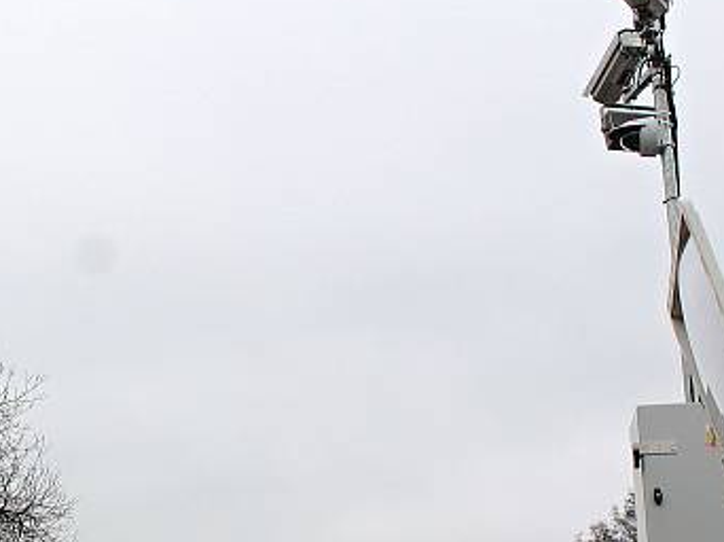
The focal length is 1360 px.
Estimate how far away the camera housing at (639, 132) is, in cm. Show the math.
Opposite edges: (600, 131), (670, 131)
Actual size ≈ 28.9 cm
Apparent size = 670 − 600 = 70 px
Distance from the camera = focal length × actual size / apparent size = 1360 × 28.9 / 70 = 561.5 cm
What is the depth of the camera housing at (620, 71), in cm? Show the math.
Opposite edges: (640, 31), (602, 105)
Actual size ≈ 34.9 cm
Apparent size = √((640 − 602)² + (105 − 31)²) = 83 px
Distance from the camera = focal length × actual size / apparent size = 1360 × 34.9 / 83 = 571.9 cm
